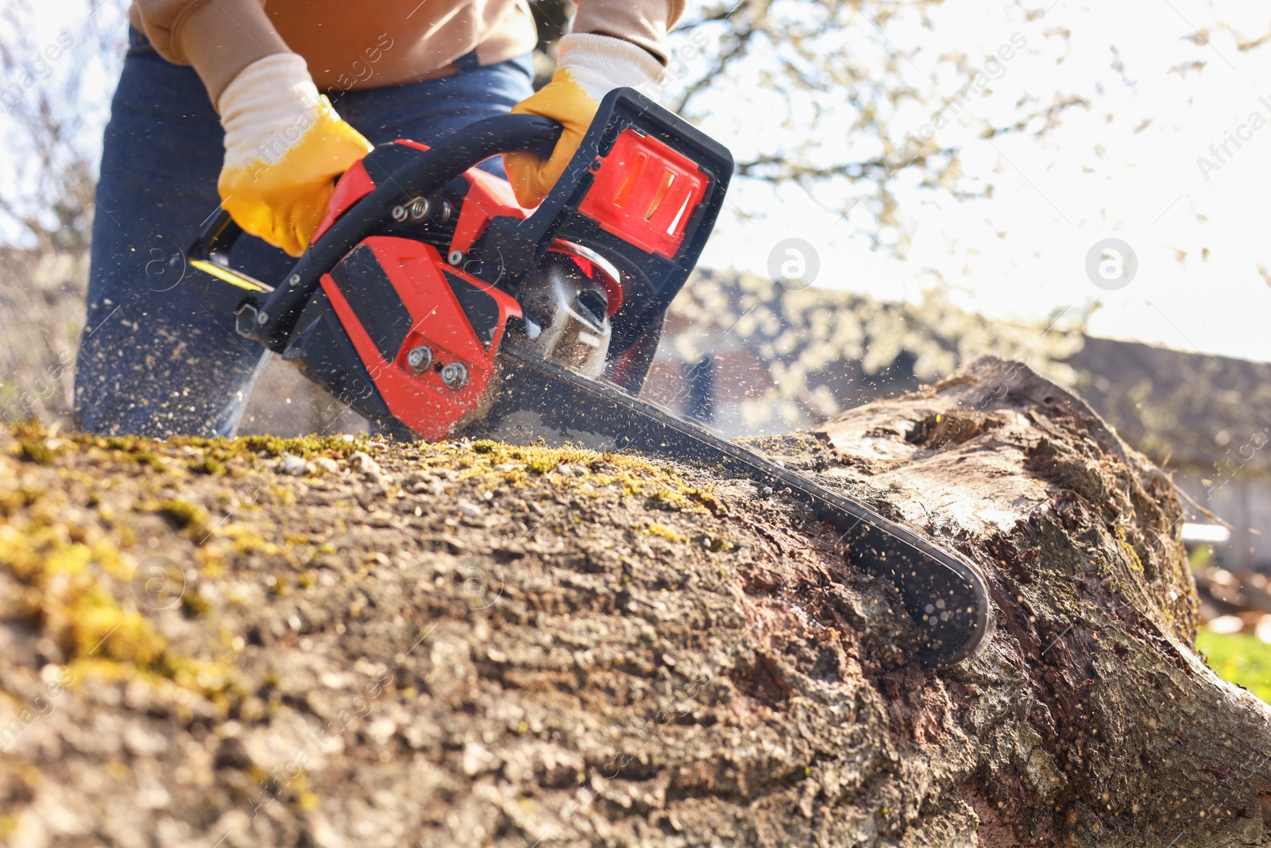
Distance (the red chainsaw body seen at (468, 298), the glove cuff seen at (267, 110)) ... 9 inches
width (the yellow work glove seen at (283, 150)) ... 5 inches
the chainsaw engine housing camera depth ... 24 inches
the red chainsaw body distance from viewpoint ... 24 inches
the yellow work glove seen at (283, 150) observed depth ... 27 inches
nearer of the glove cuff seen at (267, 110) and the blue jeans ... The glove cuff
